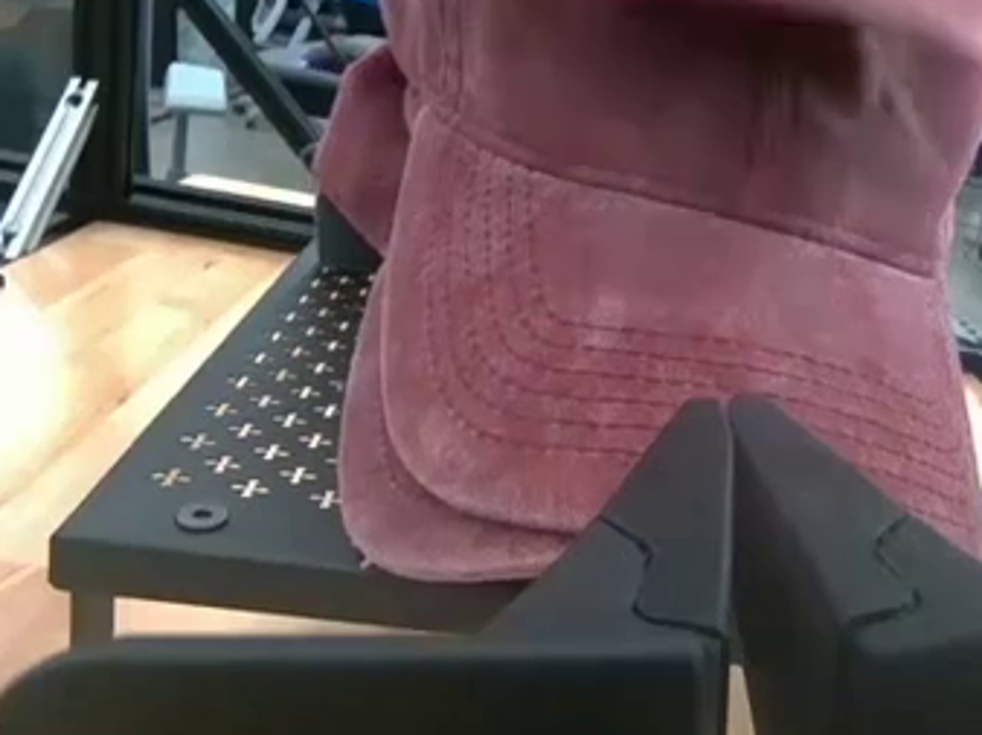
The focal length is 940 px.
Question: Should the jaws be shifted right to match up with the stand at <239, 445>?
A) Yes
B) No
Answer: B)

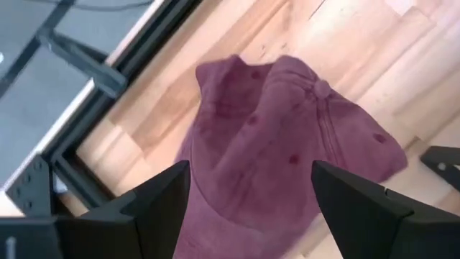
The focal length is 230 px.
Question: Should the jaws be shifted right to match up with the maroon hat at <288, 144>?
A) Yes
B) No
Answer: A)

